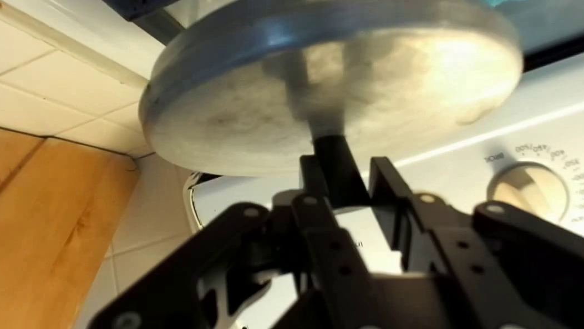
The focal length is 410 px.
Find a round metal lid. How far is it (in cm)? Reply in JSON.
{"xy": [373, 57], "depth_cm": 11.9}
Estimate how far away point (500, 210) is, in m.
0.119
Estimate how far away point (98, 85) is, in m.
0.347
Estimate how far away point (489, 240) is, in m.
0.117
